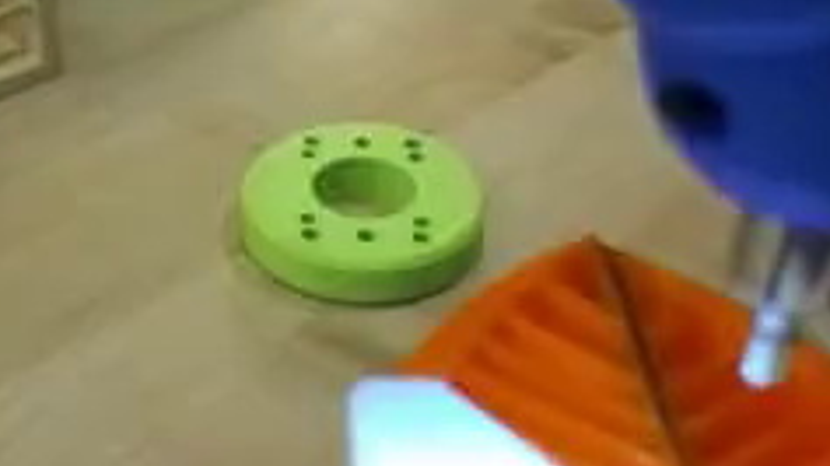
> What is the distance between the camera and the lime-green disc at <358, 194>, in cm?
47.8 cm
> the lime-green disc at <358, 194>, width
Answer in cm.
8.5 cm
